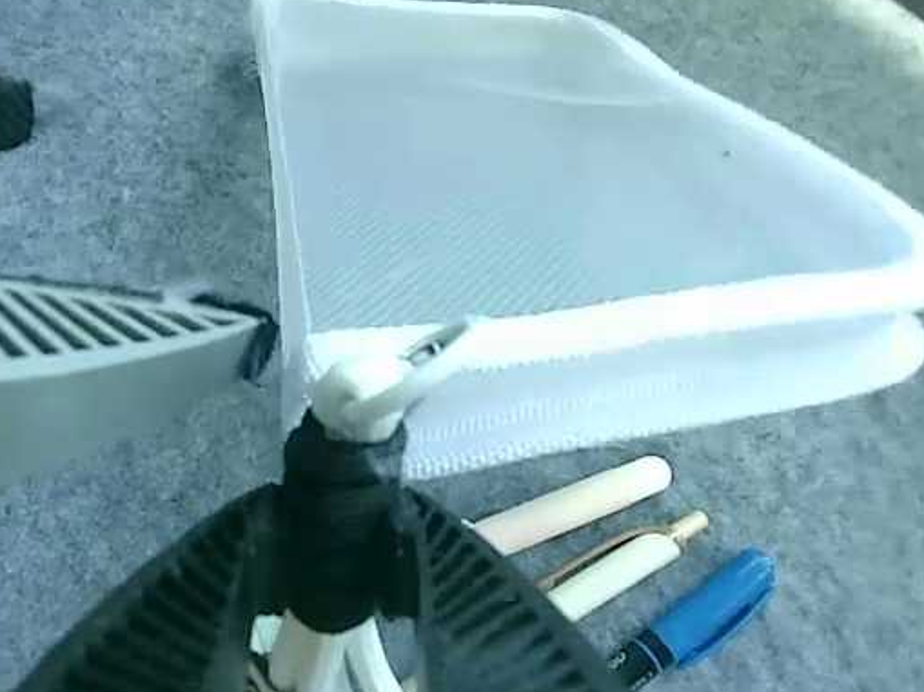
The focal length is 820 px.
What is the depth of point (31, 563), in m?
0.236
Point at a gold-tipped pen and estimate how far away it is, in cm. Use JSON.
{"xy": [623, 562], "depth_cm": 23.1}
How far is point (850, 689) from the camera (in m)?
0.228
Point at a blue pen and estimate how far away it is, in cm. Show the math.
Position in the image: (705, 609)
Endpoints: (679, 597), (717, 646)
Span in the image = √((717 - 679)² + (646 - 597)²) = 62 px
Physical span ≈ 1.7 cm
Distance = focal length × physical span / span in the image = 820 × 1.7 / 62 = 22.5 cm
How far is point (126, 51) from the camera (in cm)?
30.6
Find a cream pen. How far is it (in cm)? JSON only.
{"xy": [578, 504], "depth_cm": 23.8}
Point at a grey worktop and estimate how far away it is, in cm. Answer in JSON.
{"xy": [108, 28], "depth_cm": 31.0}
